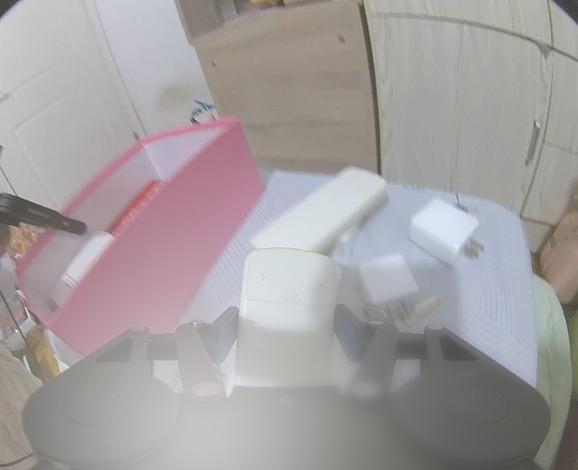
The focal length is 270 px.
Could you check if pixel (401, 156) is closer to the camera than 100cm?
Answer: Yes
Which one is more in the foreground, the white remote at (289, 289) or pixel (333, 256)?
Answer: white remote at (289, 289)
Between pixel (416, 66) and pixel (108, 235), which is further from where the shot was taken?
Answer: pixel (416, 66)
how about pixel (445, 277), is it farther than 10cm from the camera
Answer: Yes
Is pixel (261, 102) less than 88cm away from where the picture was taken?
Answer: Yes
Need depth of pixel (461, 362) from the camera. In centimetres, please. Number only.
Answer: 6.0
